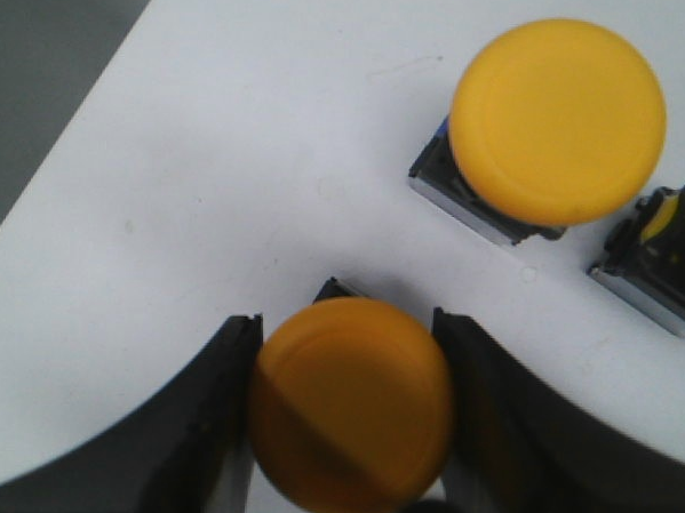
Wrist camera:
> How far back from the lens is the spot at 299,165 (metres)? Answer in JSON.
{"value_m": 0.178}
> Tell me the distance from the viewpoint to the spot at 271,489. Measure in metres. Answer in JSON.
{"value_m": 0.178}
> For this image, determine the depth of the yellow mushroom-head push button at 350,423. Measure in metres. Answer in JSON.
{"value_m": 0.099}
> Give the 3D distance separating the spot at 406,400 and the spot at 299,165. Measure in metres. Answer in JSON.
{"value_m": 0.099}
